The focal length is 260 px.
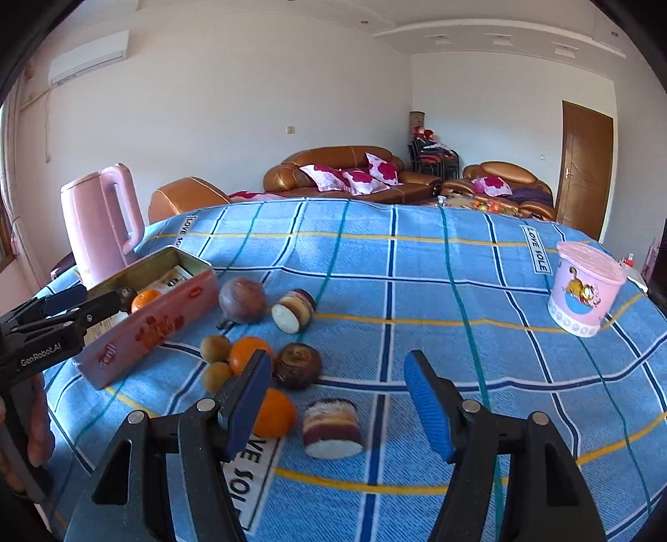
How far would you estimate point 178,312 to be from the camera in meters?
0.233

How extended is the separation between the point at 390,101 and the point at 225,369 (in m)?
4.246

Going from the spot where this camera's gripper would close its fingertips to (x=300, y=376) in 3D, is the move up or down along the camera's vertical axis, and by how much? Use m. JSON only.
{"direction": "down", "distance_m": 0.027}

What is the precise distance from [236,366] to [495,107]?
4.380m

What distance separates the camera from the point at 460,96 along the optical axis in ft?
9.285

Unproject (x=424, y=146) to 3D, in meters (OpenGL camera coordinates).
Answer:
(1.306, 2.098, -3.248)

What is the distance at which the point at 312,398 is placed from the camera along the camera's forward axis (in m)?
0.174

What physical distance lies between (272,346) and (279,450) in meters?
0.100

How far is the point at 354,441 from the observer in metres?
0.120

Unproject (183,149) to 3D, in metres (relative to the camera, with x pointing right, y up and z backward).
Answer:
(-1.356, 1.224, -1.727)

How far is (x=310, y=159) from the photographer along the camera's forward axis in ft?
7.950

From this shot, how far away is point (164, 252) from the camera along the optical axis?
1.077 feet

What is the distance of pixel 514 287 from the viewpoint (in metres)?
0.277

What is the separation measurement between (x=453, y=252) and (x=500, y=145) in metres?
3.949

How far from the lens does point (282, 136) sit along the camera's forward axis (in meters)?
2.337

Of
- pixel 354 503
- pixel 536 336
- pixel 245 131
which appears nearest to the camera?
pixel 354 503

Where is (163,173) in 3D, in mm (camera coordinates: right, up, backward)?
(-1507, 989, -1693)

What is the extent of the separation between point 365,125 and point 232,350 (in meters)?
3.653

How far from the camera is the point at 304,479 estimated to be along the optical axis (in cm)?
12.0

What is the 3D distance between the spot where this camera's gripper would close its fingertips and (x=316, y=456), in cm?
6.5

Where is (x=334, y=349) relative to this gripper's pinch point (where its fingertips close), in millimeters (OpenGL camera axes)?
(-3, -17, -85)

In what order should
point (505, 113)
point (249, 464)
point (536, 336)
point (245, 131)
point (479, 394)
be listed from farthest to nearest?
point (505, 113) > point (245, 131) > point (536, 336) > point (479, 394) > point (249, 464)

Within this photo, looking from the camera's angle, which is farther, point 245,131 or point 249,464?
point 245,131

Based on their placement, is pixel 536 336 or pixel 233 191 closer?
pixel 536 336

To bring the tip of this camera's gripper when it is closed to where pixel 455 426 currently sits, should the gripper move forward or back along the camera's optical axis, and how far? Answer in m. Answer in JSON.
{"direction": "back", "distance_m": 0.065}

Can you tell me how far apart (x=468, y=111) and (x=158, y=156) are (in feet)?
13.533
